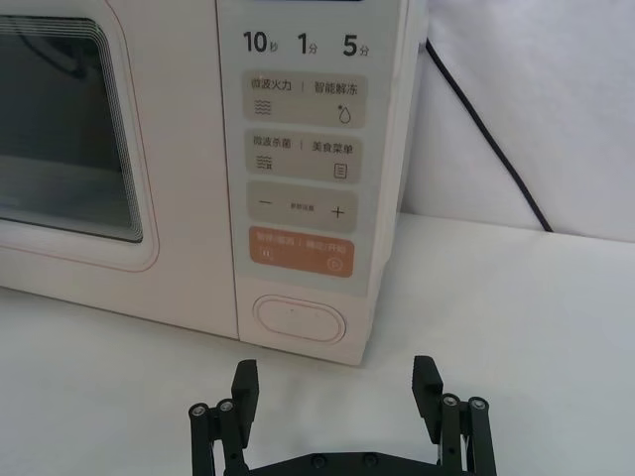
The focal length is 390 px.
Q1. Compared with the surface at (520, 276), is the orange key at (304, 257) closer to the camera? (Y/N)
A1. Y

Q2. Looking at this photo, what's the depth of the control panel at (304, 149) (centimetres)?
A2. 18.5 centimetres

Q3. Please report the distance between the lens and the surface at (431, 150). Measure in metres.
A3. 0.460 metres

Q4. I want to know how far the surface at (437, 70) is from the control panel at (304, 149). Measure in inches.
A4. 11.9 inches

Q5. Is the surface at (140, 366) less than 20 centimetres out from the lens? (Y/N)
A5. N

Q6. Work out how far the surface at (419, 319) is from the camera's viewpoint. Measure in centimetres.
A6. 30.6 centimetres

